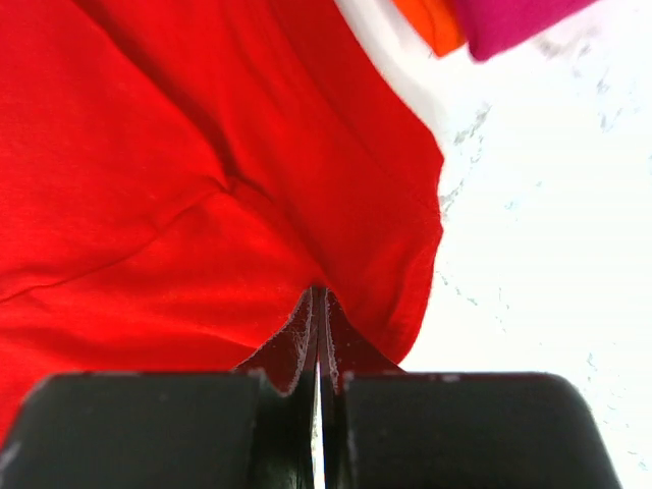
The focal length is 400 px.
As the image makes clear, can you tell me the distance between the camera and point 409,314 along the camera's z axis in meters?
0.162

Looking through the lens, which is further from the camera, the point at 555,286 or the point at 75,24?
the point at 555,286

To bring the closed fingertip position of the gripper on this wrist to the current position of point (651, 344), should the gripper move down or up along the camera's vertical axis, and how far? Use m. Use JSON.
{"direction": "down", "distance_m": 0.022}

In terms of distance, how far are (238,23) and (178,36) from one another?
0.071 feet

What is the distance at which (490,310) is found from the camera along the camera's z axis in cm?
16.6

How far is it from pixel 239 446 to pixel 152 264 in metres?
0.143

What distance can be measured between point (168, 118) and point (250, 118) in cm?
3.0

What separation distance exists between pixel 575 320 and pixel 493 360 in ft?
0.122

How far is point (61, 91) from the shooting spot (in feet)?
0.465

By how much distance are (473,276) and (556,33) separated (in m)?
0.090

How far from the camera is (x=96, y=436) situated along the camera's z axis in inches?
1.21

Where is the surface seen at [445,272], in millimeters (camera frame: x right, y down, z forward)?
(49, 11, 161)

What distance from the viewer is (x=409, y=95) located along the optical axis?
140 mm

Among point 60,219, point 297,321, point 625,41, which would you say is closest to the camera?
point 297,321

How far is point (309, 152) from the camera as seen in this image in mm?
146

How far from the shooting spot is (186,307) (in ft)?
0.529

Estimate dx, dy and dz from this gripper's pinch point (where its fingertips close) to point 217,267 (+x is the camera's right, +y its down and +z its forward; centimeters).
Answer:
(-4.0, -1.2, 0.9)

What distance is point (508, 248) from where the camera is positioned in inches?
6.16

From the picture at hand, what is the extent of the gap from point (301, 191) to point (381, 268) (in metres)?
0.043

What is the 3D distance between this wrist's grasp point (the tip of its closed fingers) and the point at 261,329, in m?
0.031

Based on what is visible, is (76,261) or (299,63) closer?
(299,63)

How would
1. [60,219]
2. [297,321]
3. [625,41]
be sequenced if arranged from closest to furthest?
1. [297,321]
2. [625,41]
3. [60,219]

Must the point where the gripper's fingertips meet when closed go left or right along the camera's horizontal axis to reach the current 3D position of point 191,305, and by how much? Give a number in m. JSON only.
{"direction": "left", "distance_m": 0.052}

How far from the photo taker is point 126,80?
14.1cm

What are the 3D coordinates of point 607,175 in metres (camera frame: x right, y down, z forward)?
(0.105, -0.026, 0.145)

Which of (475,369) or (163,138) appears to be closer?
(163,138)

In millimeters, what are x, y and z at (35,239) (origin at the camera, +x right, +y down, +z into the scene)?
(-116, -2, 158)
